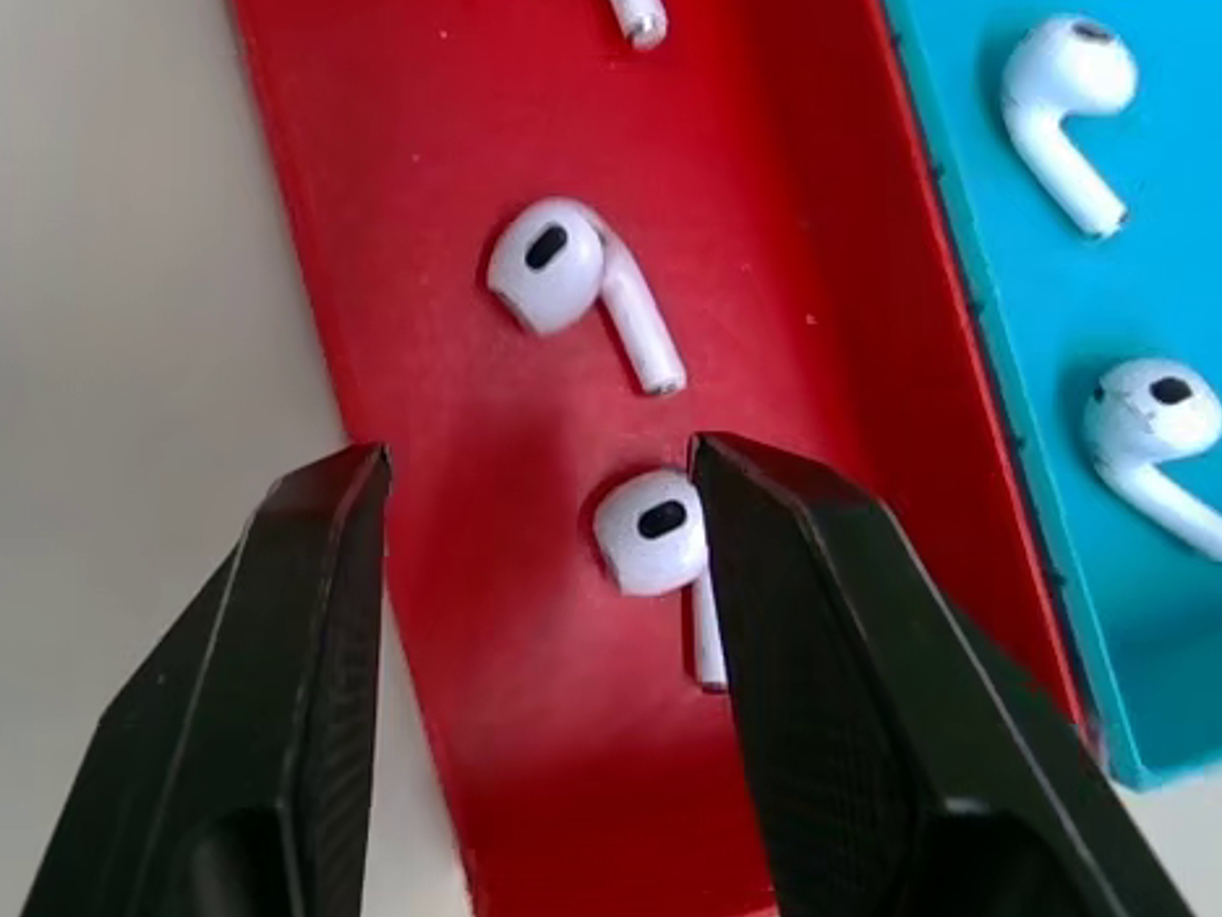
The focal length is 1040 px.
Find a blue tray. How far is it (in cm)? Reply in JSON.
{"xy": [1205, 124], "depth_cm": 20.2}
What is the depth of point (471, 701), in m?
0.18
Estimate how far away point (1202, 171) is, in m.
0.20
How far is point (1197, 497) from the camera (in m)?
0.20
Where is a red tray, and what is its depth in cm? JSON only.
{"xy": [437, 87], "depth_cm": 18.7}
